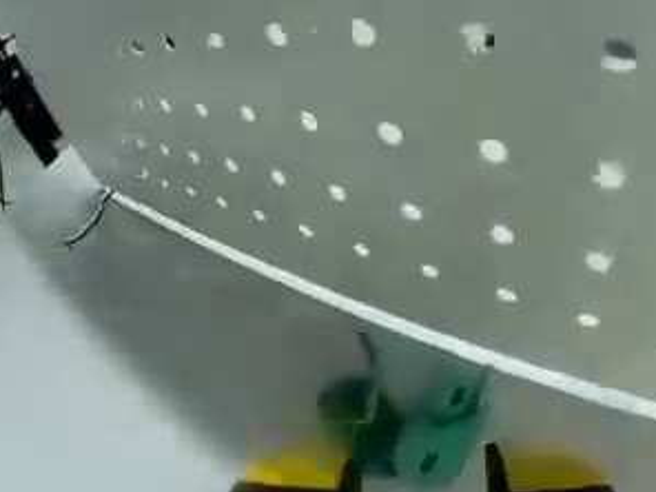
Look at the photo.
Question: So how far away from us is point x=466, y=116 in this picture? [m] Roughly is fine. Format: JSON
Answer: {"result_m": 0.09}

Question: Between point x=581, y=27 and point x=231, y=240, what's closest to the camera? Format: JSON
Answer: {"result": "point x=581, y=27"}

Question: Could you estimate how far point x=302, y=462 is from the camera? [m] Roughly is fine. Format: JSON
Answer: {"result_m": 0.09}

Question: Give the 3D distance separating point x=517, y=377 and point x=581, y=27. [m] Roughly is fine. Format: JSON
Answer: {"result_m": 0.13}

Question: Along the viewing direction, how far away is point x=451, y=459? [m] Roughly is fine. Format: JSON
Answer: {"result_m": 0.14}

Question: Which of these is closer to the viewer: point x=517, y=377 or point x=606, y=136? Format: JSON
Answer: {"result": "point x=606, y=136"}

